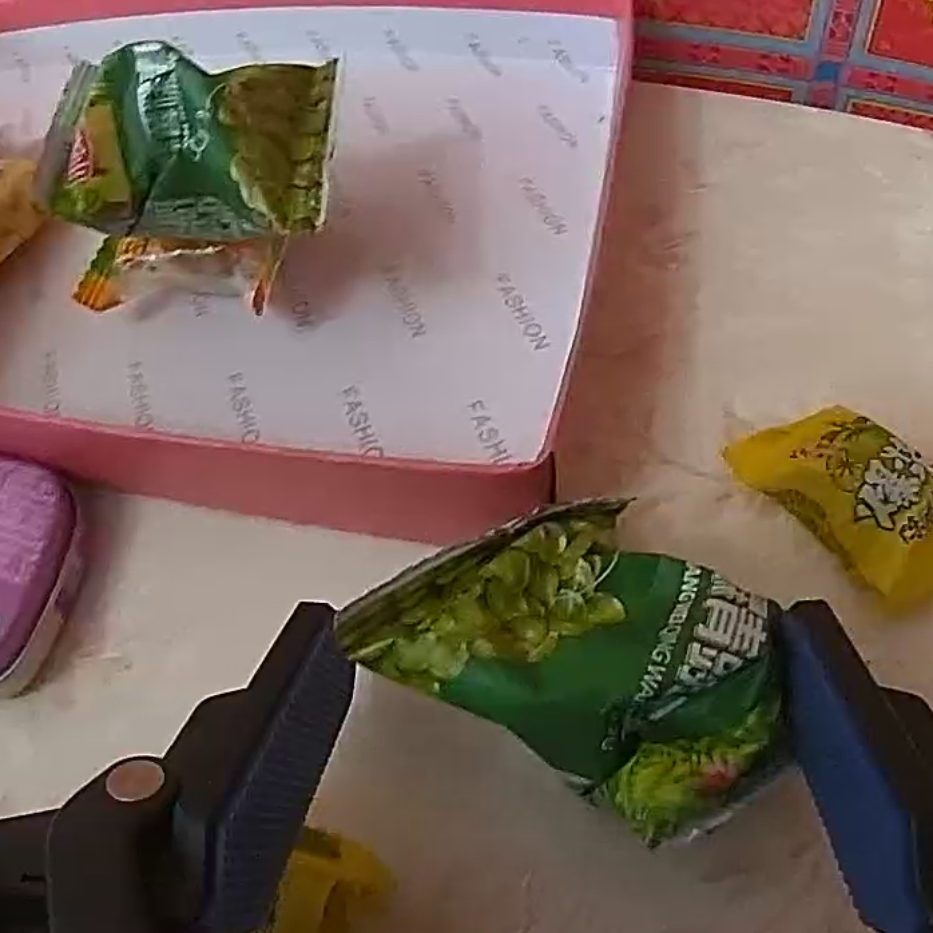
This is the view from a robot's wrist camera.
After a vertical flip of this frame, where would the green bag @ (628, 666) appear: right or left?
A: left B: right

B

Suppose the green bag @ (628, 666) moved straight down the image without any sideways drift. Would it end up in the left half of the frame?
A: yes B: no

B

